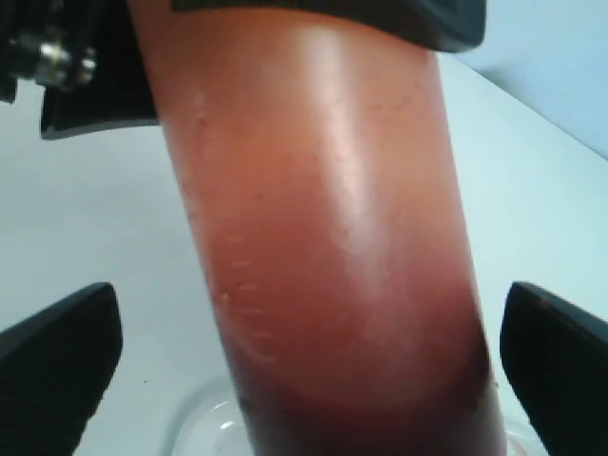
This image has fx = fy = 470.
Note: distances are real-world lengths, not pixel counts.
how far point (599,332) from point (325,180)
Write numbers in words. sixty millimetres
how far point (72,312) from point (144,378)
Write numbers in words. one hundred eighty-nine millimetres
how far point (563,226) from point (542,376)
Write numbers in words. three hundred millimetres
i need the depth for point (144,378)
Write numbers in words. two hundred sixty-eight millimetres
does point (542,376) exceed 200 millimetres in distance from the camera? no
